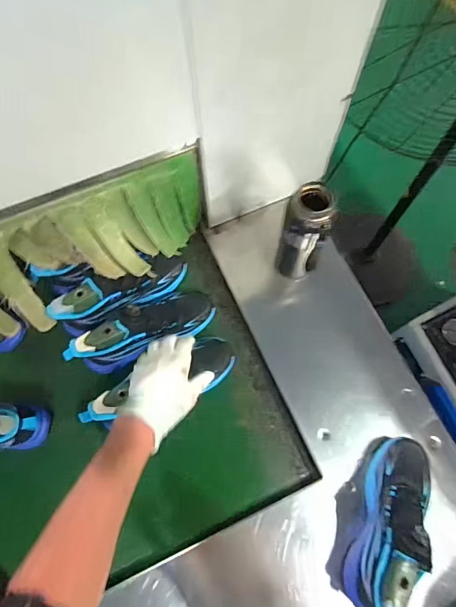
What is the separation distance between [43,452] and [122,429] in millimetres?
376

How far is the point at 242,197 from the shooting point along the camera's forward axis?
79.8cm

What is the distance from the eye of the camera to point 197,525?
2.137 feet

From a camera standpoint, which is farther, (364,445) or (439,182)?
(439,182)

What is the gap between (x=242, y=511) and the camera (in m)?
0.67

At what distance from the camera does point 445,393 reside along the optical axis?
32.08 inches

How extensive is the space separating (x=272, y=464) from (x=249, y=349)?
0.21 meters

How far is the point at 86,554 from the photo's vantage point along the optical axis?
0.35m

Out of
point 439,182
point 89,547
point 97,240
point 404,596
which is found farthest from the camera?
point 439,182

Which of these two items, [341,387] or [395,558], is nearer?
[395,558]

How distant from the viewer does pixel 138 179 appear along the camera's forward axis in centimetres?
61.7

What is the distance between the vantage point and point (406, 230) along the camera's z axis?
1.31 metres

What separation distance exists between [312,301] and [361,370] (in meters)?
0.16

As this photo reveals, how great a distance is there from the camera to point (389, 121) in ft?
2.81

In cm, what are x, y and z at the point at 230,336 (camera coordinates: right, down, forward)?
(0.4, 6.7, 76.0)

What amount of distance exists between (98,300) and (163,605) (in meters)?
0.52

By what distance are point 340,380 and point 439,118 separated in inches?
23.06

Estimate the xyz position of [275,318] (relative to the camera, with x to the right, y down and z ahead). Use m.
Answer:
(0.098, 0.031, 0.783)

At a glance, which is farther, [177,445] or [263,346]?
[263,346]

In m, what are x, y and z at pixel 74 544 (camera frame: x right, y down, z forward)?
(-0.138, 0.218, 0.343)

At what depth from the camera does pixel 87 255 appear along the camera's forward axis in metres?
0.68

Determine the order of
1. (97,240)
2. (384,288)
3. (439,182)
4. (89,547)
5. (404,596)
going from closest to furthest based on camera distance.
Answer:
1. (89,547)
2. (404,596)
3. (97,240)
4. (439,182)
5. (384,288)

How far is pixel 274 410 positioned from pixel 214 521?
216mm
